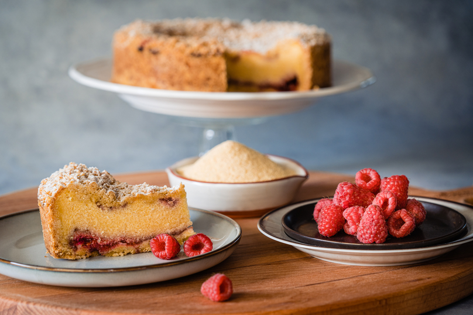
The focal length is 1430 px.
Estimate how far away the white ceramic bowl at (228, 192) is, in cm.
119.1
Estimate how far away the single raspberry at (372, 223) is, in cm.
105.6
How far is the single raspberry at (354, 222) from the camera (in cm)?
107.4
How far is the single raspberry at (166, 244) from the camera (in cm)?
107.1
